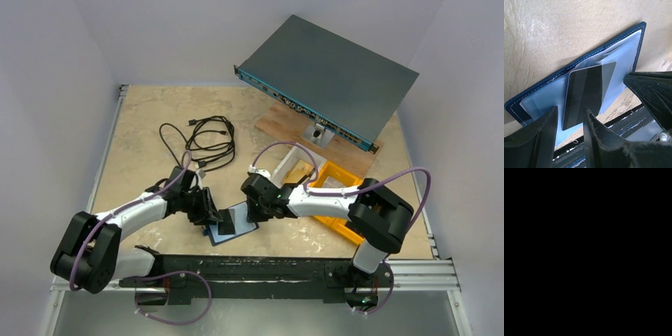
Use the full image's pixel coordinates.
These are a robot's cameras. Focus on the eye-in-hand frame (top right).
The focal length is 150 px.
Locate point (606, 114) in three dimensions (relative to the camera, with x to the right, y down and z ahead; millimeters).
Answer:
(32, 53, 261)

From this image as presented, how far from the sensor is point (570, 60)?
0.438ft

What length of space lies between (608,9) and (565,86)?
0.08 m

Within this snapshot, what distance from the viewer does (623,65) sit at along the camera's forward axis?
0.601ft

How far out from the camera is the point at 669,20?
8.16 inches

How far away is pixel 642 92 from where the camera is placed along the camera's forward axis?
0.640ft

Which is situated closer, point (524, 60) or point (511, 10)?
point (511, 10)

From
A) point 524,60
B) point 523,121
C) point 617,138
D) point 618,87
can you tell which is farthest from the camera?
point 618,87

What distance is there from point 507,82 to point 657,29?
0.19 m

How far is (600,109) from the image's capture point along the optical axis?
20.6 centimetres

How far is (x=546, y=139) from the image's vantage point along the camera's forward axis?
0.09 meters

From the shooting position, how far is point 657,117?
19.0 cm

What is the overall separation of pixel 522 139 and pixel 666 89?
15.7 cm

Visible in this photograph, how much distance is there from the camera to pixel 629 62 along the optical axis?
190 mm

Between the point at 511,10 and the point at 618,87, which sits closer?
the point at 511,10

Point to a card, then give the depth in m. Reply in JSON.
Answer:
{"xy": [583, 88], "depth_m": 0.155}

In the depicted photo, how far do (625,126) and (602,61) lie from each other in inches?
9.90

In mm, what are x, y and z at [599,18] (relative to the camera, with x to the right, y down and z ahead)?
(10, -55, 128)
